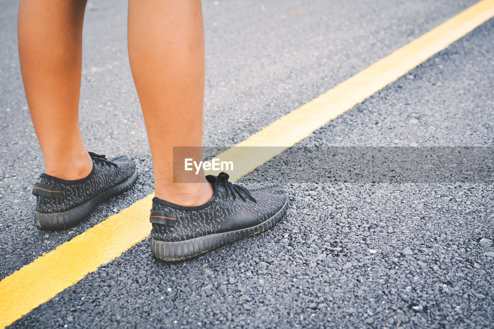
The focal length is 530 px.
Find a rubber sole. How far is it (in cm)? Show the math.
Position in the image: (208, 240)
Edges: (155, 256), (282, 216)
Span in pixels = sqrt((282 - 155)^2 + (256 - 216)^2) = 133 px
Physical span ≈ 22.9 cm
Depth = focal length * physical span / span in pixels = 530 * 22.9 / 133 = 91.3 cm
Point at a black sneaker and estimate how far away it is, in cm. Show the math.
Position in the image: (214, 219)
Edges: (151, 238), (287, 197)
Span in pixels = sqrt((287 - 151)^2 + (238 - 197)^2) = 142 px
Physical span ≈ 24.8 cm
Depth = focal length * physical span / span in pixels = 530 * 24.8 / 142 = 92.6 cm
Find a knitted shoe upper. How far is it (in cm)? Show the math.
Position in the image: (216, 210)
Edges: (153, 227), (284, 193)
Span in pixels = sqrt((284 - 153)^2 + (227 - 193)^2) = 135 px
Physical span ≈ 23.8 cm
Depth = focal length * physical span / span in pixels = 530 * 23.8 / 135 = 93.4 cm
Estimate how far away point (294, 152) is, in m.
1.207
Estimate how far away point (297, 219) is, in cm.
100.1
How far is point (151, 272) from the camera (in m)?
0.903
